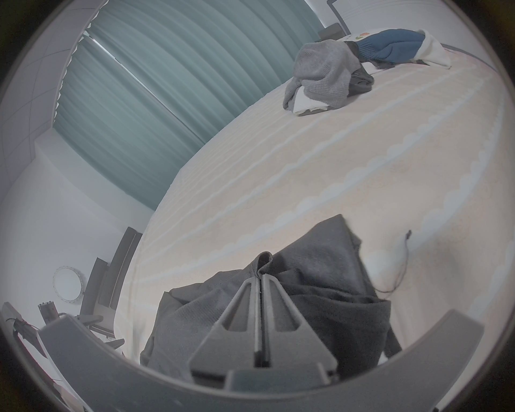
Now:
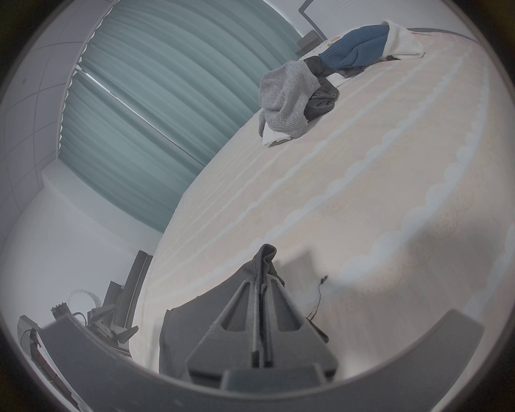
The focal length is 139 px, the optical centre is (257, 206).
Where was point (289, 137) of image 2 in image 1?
[326, 107]
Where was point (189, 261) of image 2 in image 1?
[195, 233]
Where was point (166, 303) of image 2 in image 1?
[161, 283]
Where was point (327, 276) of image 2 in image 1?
[412, 230]
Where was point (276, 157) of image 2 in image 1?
[313, 123]
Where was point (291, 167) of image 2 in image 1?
[338, 131]
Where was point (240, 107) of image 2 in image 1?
[251, 86]
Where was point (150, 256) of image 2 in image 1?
[140, 233]
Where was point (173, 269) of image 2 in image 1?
[172, 243]
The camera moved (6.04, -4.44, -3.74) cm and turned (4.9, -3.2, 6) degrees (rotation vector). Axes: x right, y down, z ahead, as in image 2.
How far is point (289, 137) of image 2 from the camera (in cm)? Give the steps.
In image 1: (326, 107)
Lens distortion: too large to triangulate
Depth by eye ~ 25.9 cm
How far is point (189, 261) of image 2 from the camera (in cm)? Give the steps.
In image 1: (195, 233)
Lens distortion: too large to triangulate
Depth by eye ~ 29.8 cm
